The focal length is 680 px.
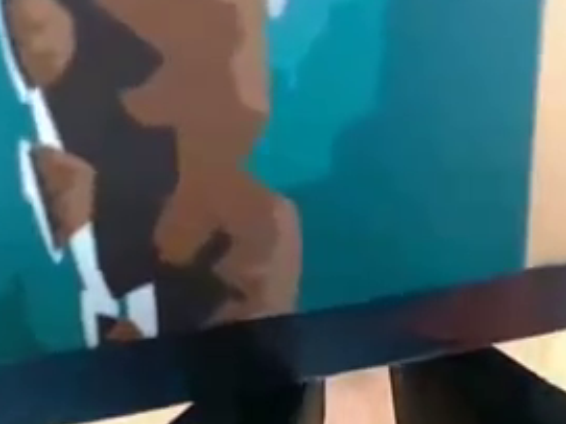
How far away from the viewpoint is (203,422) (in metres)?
0.066

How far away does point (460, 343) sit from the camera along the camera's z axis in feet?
0.282

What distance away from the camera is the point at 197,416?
0.067 meters

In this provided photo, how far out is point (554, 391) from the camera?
0.071 metres

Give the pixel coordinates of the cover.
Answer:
(53, 86)

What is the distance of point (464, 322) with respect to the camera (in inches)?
3.43
